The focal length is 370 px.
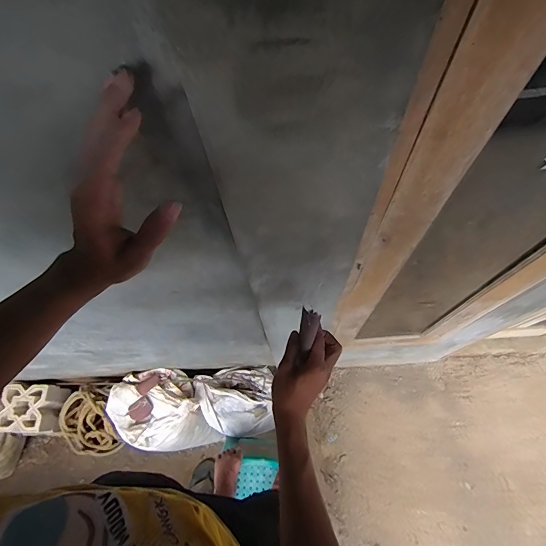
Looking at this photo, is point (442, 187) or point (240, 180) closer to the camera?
point (240, 180)

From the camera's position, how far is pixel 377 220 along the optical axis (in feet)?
1.694

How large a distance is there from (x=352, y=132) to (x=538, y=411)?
207.2 centimetres

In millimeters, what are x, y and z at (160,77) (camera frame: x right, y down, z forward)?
(-86, -150, 281)

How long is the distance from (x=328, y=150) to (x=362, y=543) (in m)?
1.788

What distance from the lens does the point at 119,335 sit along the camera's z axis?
0.997 m

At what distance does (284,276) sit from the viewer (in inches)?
23.78

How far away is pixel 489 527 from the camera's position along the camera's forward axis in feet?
5.187

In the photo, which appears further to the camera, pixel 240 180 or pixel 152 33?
pixel 240 180

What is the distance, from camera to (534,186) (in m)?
1.830

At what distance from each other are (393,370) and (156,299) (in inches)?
57.70

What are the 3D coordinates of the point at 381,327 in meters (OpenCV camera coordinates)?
(0.644, 0.321, 2.158)

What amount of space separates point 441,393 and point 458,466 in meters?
0.326

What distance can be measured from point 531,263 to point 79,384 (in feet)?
5.197

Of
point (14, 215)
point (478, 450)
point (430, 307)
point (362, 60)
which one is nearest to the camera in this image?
point (362, 60)

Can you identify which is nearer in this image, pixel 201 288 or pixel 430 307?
pixel 201 288

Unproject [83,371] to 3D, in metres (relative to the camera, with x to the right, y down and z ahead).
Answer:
(-0.725, 0.379, 1.400)

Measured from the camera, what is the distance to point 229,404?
150.0cm

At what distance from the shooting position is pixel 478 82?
311 mm

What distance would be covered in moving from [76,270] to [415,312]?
6.657 ft

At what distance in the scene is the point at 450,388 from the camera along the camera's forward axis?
183.2 centimetres

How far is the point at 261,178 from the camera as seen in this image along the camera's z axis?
1.181 feet

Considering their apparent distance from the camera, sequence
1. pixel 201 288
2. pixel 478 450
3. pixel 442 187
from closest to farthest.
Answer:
pixel 442 187
pixel 201 288
pixel 478 450
